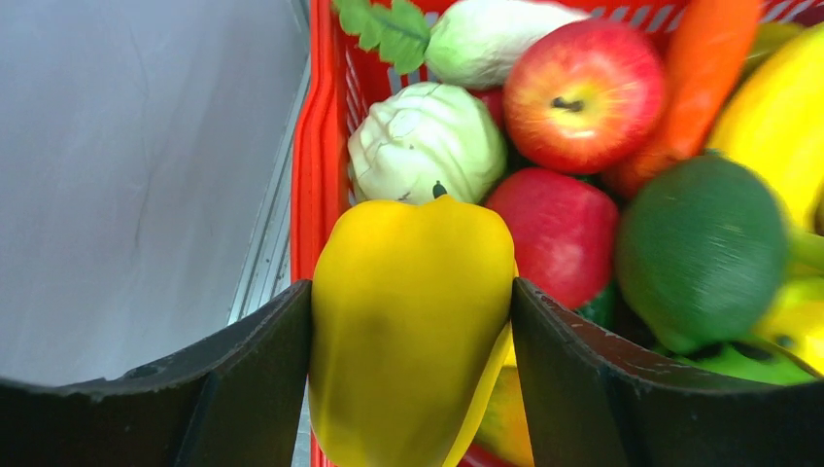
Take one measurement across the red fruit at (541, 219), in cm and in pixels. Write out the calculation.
True size ≈ 7.0 cm
Edge pixels: (497, 188), (611, 268)
Size in the image = √((611 − 497)² + (268 − 188)²) = 139 px
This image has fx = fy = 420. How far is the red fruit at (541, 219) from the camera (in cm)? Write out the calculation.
Distance = focal length × true size ÷ size in the image = 420 × 7.0 ÷ 139 = 21.2 cm
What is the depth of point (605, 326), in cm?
22.4
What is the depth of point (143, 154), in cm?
28.5
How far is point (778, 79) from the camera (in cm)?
23.5
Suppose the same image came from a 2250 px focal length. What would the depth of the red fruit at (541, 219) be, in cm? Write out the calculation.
Distance = focal length × true size ÷ size in the image = 2250 × 7.0 ÷ 139 = 113.3 cm
